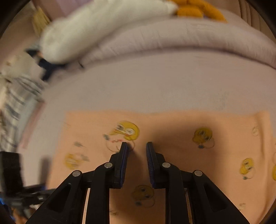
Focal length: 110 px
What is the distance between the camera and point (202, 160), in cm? 9.2 cm
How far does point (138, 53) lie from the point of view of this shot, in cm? 24.4 cm
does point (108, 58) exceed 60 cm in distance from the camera No
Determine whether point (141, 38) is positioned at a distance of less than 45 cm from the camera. Yes
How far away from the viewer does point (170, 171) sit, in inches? 2.7 in
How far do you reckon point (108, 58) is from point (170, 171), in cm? 33.6 cm
